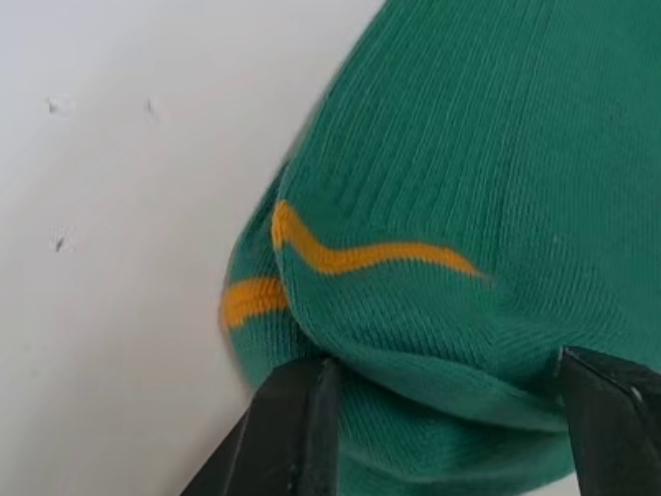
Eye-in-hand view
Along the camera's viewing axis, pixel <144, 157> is 5 inches out.
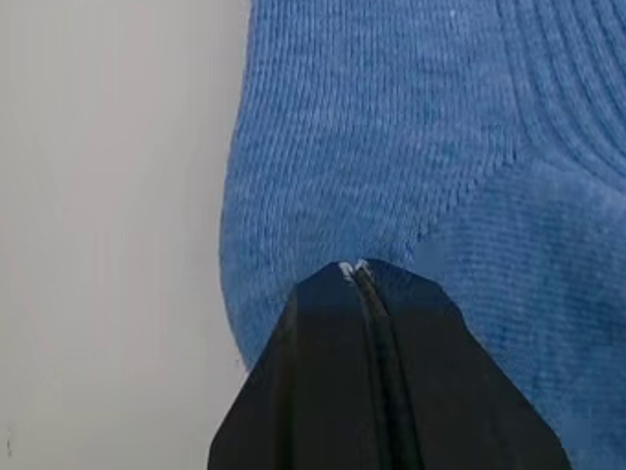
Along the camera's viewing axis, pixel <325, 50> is 4 inches out.
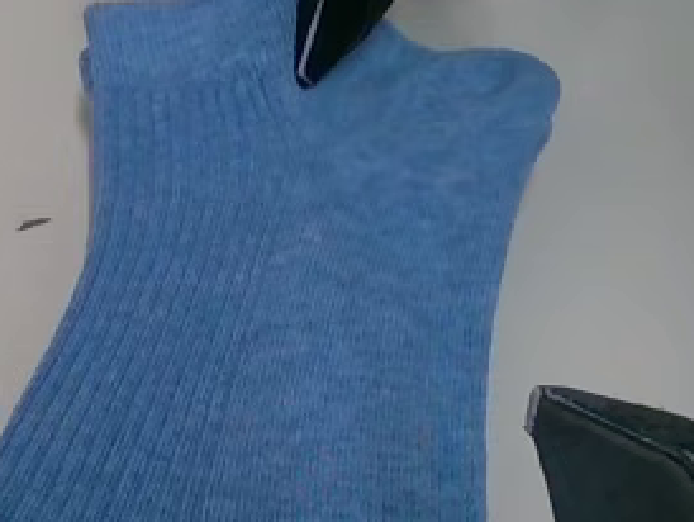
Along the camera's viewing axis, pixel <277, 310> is 7 inches out.
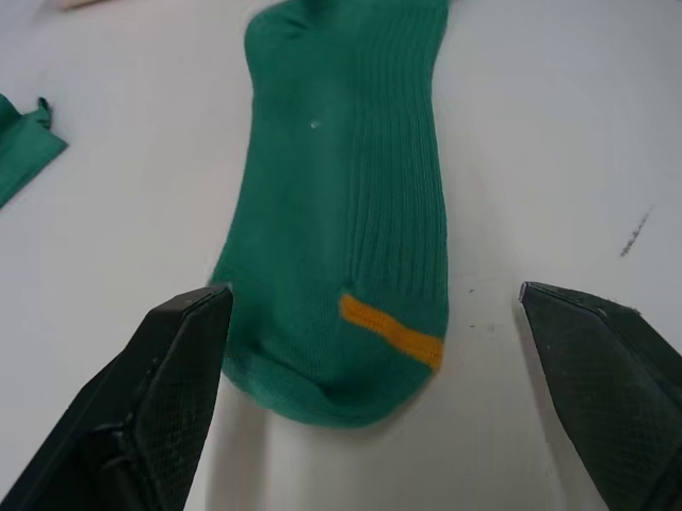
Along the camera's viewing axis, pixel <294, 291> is 4 inches out.
